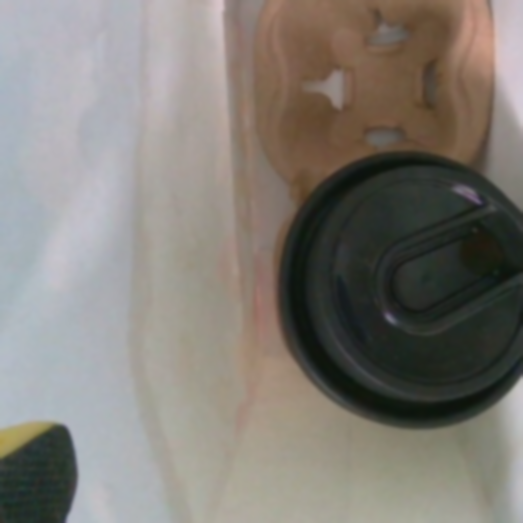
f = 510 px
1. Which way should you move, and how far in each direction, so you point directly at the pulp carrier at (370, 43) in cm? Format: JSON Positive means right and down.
{"right_cm": 2.7, "down_cm": -5.5}
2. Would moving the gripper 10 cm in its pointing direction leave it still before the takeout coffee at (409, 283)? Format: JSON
{"result": false}
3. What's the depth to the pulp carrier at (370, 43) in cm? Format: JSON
{"result_cm": 25.7}
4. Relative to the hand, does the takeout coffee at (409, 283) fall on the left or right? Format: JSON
{"result": "right"}
